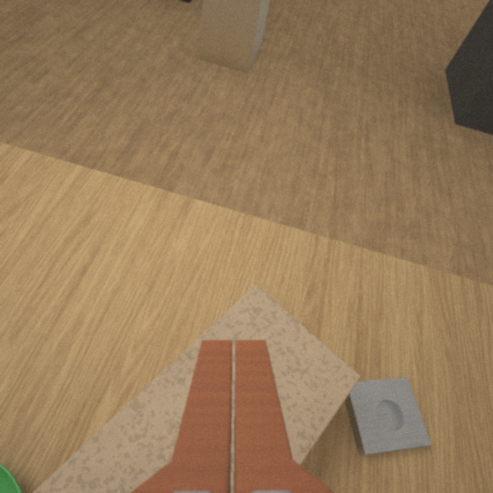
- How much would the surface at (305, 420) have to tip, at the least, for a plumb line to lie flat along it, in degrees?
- 90 degrees
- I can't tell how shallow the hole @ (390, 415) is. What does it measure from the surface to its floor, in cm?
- 0.5 centimeters
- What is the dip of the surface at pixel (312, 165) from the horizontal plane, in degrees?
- 0 degrees
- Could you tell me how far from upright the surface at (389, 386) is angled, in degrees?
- 90 degrees
